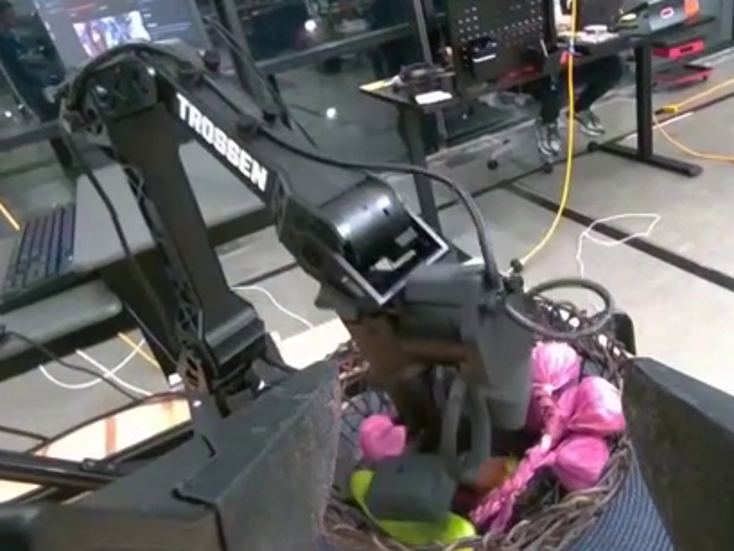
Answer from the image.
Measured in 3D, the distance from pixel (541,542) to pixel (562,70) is 248 centimeters.
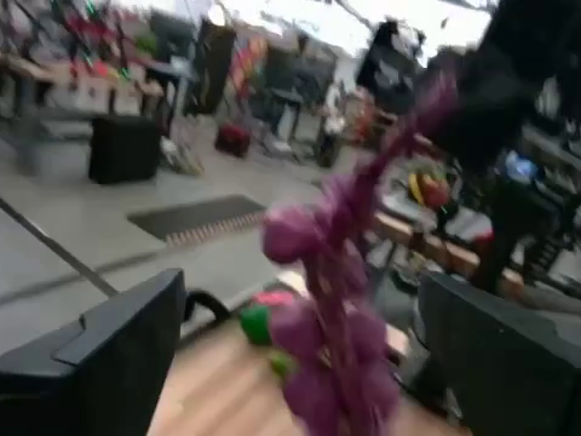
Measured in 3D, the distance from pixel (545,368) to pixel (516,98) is 25 centimeters.
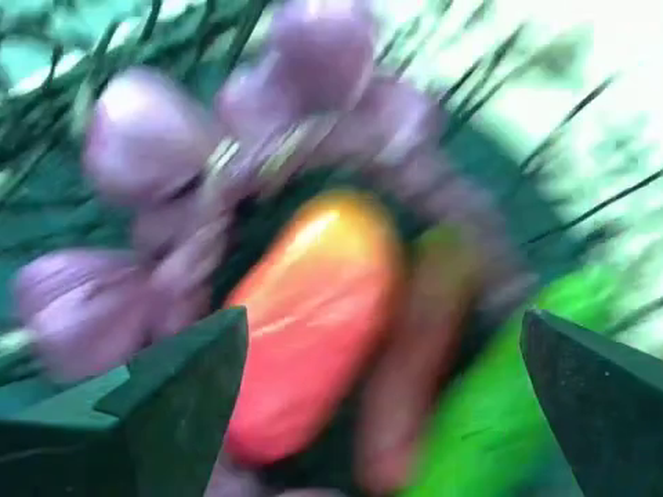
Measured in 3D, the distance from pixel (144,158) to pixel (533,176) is 22 centimeters.
